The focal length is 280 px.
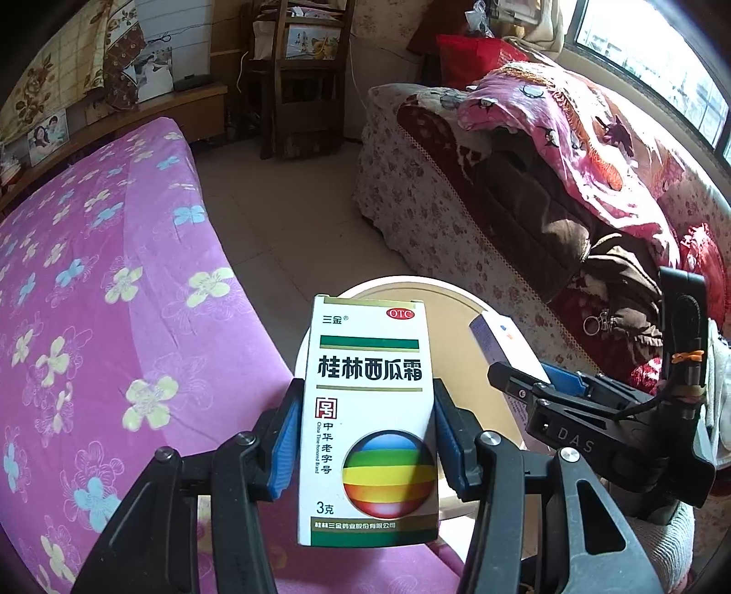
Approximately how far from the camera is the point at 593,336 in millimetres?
373

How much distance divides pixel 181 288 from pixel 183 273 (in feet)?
0.047

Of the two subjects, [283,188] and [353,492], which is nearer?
[353,492]

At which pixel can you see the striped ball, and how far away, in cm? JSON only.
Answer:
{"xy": [390, 474], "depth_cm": 8.5}

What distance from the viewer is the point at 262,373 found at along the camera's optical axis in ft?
0.493

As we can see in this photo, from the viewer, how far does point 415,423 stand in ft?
0.314

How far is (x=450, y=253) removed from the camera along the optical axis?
0.641 meters

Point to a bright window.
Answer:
(649, 50)

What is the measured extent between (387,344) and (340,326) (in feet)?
0.068

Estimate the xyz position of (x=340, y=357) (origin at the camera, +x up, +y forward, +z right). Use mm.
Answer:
(-17, 108, -10)

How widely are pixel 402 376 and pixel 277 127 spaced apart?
50.03 inches

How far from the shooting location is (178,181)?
0.817 feet

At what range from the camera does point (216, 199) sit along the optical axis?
92.2 cm

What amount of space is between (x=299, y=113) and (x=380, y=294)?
1.137 metres

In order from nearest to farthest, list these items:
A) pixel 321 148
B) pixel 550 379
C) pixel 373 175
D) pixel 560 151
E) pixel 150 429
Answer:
pixel 150 429 → pixel 550 379 → pixel 560 151 → pixel 373 175 → pixel 321 148

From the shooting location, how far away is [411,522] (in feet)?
0.250

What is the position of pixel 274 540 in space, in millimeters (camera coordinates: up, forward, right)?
(-110, 98, -44)

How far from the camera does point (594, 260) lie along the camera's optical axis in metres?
0.365

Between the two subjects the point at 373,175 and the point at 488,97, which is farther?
the point at 373,175
